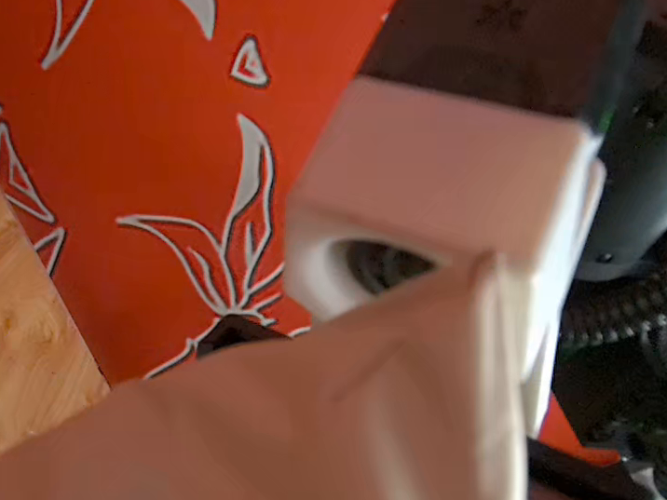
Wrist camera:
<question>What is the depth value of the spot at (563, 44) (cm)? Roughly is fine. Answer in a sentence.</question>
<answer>The distance from the camera to the spot at (563, 44) is 9 centimeters.</answer>
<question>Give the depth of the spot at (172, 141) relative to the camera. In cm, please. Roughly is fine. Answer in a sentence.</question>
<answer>Along the camera's viewing axis, the spot at (172, 141) is 63 centimeters out.</answer>
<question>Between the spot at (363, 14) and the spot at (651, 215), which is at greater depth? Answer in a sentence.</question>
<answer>Of the spot at (363, 14) and the spot at (651, 215), the more distant from the viewpoint is the spot at (363, 14).</answer>
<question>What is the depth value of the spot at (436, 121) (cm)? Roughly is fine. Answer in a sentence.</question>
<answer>From the viewpoint of this photo, the spot at (436, 121) is 9 centimeters away.</answer>
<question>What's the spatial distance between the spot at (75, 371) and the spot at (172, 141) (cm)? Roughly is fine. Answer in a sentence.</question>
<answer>A string stretched from the spot at (75, 371) to the spot at (172, 141) would measure 24 centimeters.</answer>
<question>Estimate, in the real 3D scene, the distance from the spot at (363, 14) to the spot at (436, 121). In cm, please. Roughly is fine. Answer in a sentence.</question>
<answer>The distance from the spot at (363, 14) to the spot at (436, 121) is 56 centimeters.</answer>
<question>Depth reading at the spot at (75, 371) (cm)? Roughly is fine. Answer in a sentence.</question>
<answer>Seen from the camera, the spot at (75, 371) lies at a depth of 57 centimeters.</answer>
